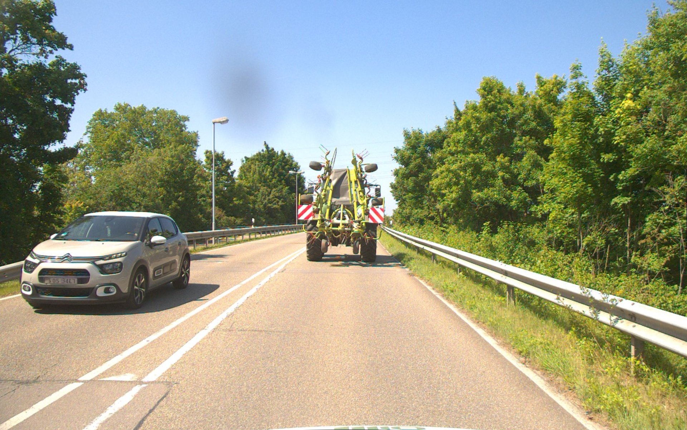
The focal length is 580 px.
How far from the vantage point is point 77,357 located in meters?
6.07

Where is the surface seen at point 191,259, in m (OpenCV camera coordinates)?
(-3.29, 0.95, 12.08)

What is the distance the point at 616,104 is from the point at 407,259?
8.17 m

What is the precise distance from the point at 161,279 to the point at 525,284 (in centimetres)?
613

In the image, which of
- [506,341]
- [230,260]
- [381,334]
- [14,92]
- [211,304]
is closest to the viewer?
[506,341]

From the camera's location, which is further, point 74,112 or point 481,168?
point 481,168

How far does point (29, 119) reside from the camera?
1751 cm

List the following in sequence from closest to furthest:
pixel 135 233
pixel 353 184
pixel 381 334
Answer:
pixel 381 334
pixel 135 233
pixel 353 184

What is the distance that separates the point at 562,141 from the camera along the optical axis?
779 inches

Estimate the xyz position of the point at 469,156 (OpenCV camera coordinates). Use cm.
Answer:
(587, -255, 2806)

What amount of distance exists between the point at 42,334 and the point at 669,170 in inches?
678

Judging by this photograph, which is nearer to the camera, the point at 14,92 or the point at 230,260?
the point at 230,260

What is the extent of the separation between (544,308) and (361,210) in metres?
10.3

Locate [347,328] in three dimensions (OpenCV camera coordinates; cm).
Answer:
(-1, 148, 772)

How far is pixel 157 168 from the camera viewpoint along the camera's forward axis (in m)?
38.2

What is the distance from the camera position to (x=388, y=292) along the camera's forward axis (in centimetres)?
1120

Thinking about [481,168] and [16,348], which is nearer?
[16,348]

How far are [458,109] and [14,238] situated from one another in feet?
77.9

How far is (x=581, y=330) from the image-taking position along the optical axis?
262 inches

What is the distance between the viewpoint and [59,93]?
18418 millimetres

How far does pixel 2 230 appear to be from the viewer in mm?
19708

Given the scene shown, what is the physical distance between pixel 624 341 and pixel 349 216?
11.7 metres

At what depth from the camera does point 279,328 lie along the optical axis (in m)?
7.71
